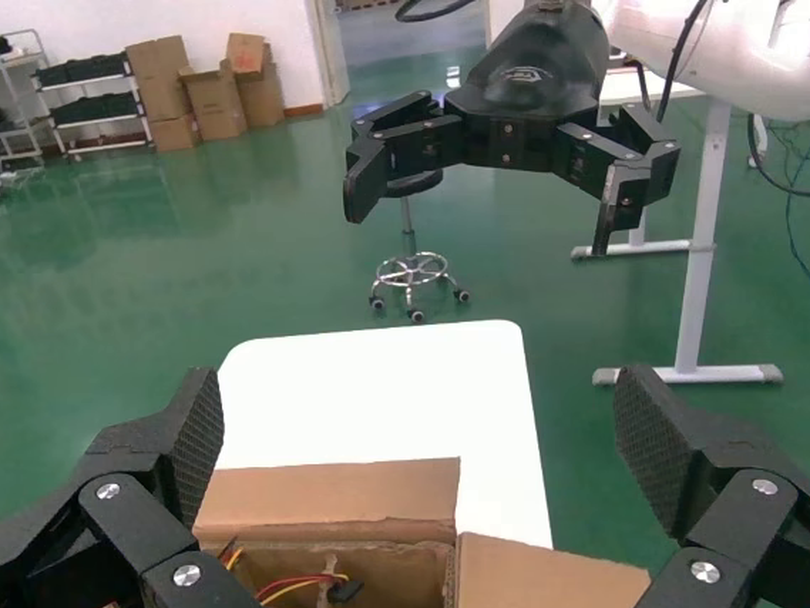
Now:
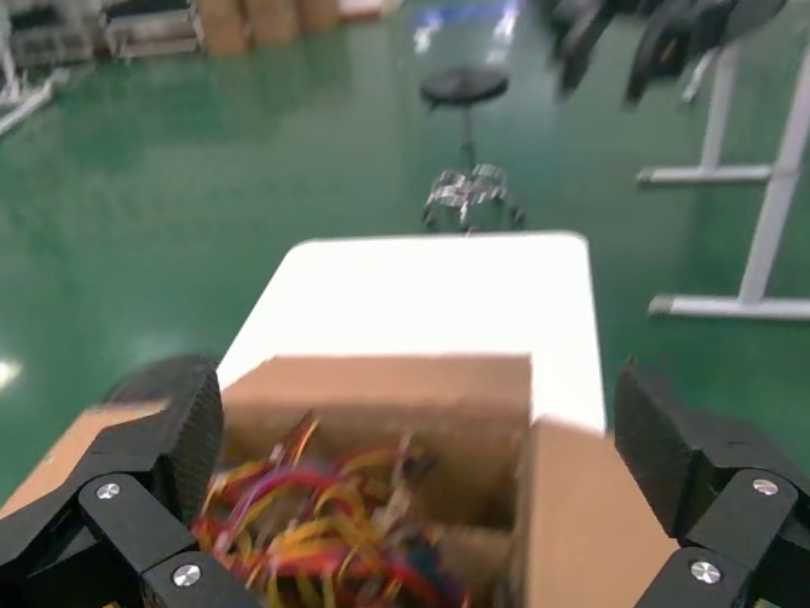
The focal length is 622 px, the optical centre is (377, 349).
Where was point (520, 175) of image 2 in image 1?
[462, 255]
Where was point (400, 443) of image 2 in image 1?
[327, 564]
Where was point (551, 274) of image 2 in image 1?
[488, 361]
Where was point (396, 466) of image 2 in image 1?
[322, 590]
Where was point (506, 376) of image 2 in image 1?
[433, 483]
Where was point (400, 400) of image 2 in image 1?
[327, 518]
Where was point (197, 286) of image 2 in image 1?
[146, 381]
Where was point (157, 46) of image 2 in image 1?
[106, 144]
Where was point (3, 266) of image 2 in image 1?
out of view
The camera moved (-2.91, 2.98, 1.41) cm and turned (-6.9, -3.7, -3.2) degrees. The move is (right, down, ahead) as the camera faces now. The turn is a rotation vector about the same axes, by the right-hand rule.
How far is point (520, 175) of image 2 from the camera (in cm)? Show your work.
Match in image 1: (462, 255)
Lens distortion: small
Corrected for the turn = (462, 255) rotated by (6.9, 3.7, 3.2) degrees = (514, 181)
Shift in x = 514 - 520 = -6 px, too small to triangulate
Depth ≈ 252.7 cm
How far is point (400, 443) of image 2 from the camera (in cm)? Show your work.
Match in image 1: (327, 564)
Lens distortion: small
Corrected for the turn = (327, 564) rotated by (6.9, 3.7, 3.2) degrees = (359, 481)
Shift in x = 359 - 400 = -41 px
Pixels from centre = 359 - 377 = -18 px
Depth = (focal length * move right - pixels from centre * move ahead) / shift = (622 * (-2.91) - (-18) * 1.41) / (-41) = (-1810.02 - (-25.38)) / (-41) = -1784.64 / (-41) = 43.5 cm
